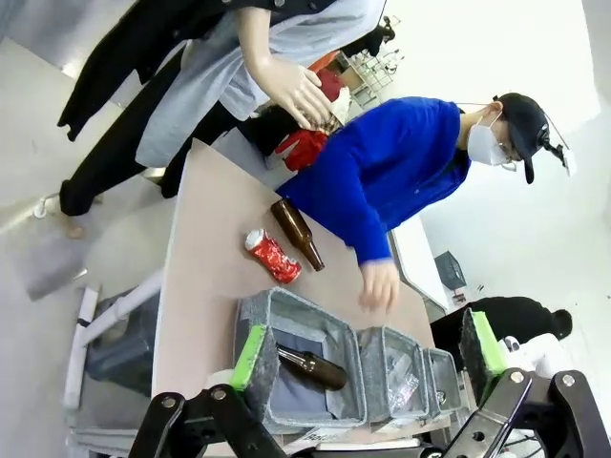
Quick one: depth of the spot at pixel column 237, row 358? Reply in plain English.
Answer:
About 51.7 centimeters from the camera.
farther from camera: the spot at pixel column 326, row 177 or the spot at pixel column 205, row 255? Reply in plain English.
Answer:
The spot at pixel column 326, row 177 is deeper.
Estimate the distance between the camera and the spot at pixel column 249, row 193. Reply in plain English.
Answer:
I'd estimate 76.9 centimeters.
What distance separates the spot at pixel column 364, row 351 from the camera? Reply in plain English.
Answer:
That's 73.8 centimeters.
Judge whether the spot at pixel column 299, row 348 lies more than 28 centimeters away from the camera.
Answer:
Yes.
How far does the spot at pixel column 171, row 149 lie from the point of view of this shot? Reply in plain English.
Answer:
I'd estimate 74.1 centimeters.
